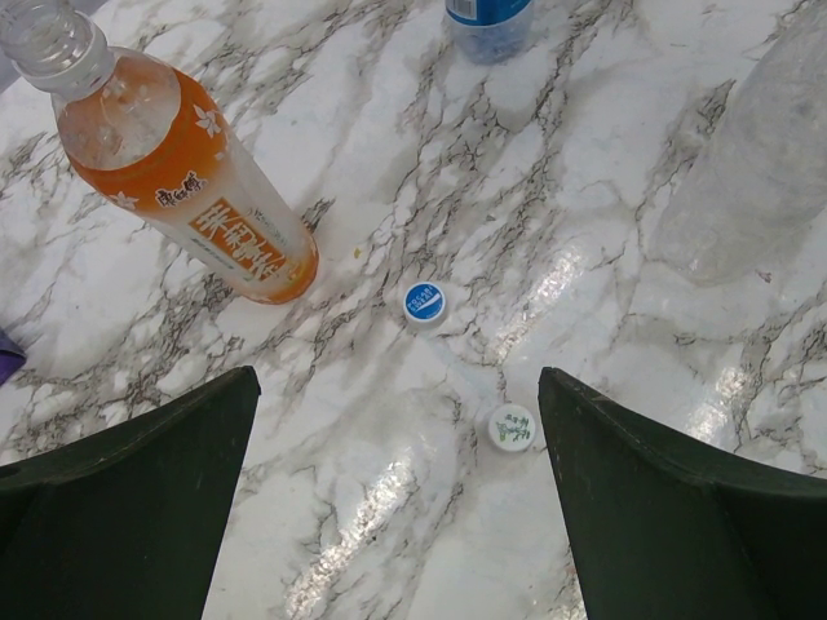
If this photo were flipped top-to-bottom, which side of the bottle near (147,138) would the blue cap near (427,302) be on: right or left?
right
If both were identical tools, which would look smaller to this wrist camera, the bottle near (147,138) or the blue cap near (427,302)?
the blue cap
To pass between the blue cap near (427,302) and the bottle near (147,138) without going around either, which side of the bottle near (147,138) should the fingers skim past, left or right?
right
